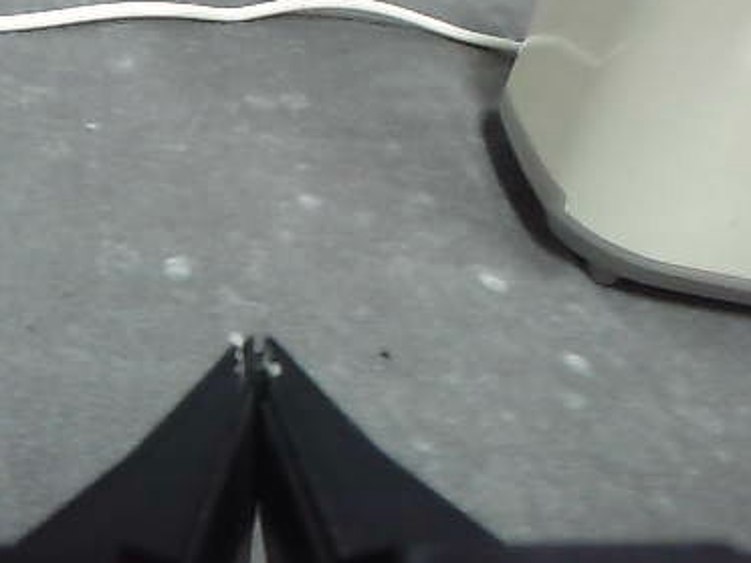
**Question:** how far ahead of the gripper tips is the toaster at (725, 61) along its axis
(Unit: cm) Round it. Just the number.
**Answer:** 18

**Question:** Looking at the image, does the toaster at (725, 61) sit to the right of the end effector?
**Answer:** yes

